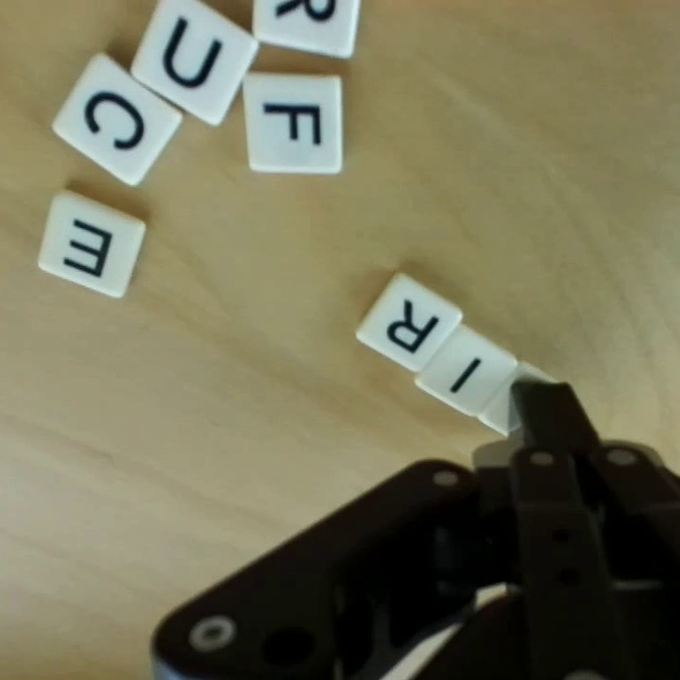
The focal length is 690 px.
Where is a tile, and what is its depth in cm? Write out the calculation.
Location: (116, 121)
Edge pixels: (90, 157), (141, 85)
Span in the image = sqrt((141 - 90)^2 + (157 - 85)^2) = 88 px
Real span: about 1.8 cm
Depth = focal length * real span / span in the image = 690 * 1.8 / 88 = 14.1 cm
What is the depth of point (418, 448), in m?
0.180
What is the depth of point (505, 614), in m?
0.091
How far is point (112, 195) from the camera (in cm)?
14.7
